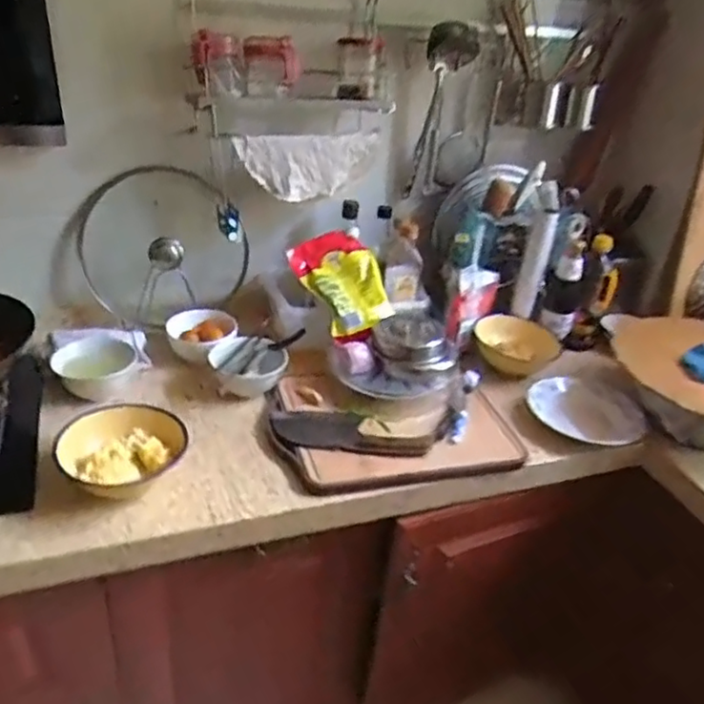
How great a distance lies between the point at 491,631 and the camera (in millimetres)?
1270

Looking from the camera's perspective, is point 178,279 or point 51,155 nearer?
point 51,155

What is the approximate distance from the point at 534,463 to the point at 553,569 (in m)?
0.252

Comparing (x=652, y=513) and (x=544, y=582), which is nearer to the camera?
(x=652, y=513)

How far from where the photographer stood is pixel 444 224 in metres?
1.316

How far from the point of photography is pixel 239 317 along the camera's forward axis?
1.287m

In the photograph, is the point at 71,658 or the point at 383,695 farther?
the point at 383,695

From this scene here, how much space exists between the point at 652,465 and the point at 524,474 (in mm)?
221

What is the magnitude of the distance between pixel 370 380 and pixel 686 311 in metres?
0.735

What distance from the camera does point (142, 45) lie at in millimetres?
1076

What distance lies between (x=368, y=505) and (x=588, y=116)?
0.878 m

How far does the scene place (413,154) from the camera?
1.286m

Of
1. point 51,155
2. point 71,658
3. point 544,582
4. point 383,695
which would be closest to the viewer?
point 71,658

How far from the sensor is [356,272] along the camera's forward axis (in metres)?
1.207

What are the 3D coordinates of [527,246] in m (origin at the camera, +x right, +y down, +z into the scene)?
(0.342, -0.206, 1.280)

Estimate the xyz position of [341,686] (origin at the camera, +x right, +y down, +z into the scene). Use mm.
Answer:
(-20, 675, 1323)

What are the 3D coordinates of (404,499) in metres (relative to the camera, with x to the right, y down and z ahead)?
(0.081, 0.224, 0.997)

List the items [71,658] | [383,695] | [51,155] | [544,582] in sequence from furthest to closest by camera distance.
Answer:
[383,695], [544,582], [51,155], [71,658]

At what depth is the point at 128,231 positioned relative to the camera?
1.167 meters

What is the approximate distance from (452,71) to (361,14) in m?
0.197

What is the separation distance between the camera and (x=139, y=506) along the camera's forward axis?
0.895 m

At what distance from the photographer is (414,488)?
99.5 centimetres

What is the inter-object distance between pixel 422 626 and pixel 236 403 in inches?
22.88
